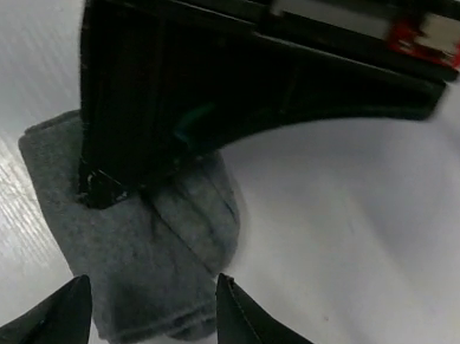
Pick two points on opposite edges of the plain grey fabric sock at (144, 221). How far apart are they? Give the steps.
Physical span ≈ 7.8 cm
Endpoints: (61, 251), (231, 191)
Span in the image = √((231 − 61)² + (251 − 191)²) = 180 px
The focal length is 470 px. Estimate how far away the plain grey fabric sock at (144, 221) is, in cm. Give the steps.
Depth = focal length × physical span ÷ span in the image = 470 × 7.8 ÷ 180 = 20.4 cm
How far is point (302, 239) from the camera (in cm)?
21.2
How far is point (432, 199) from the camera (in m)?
0.213
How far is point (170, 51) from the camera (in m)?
0.135
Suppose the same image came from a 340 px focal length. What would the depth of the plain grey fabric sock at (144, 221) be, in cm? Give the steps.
Depth = focal length × physical span ÷ span in the image = 340 × 7.8 ÷ 180 = 14.7 cm
